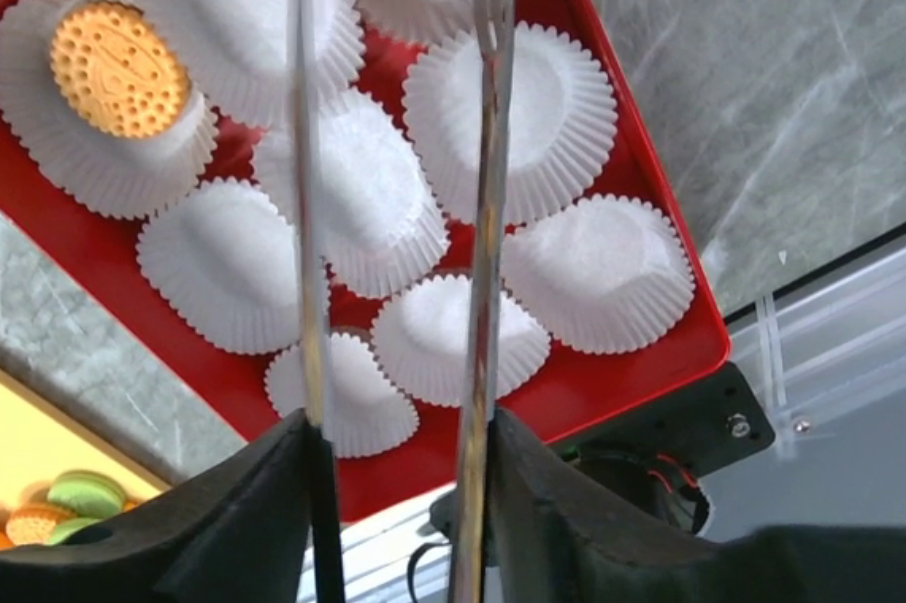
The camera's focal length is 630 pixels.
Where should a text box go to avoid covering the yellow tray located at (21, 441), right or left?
right

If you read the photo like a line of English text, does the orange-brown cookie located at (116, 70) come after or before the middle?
before

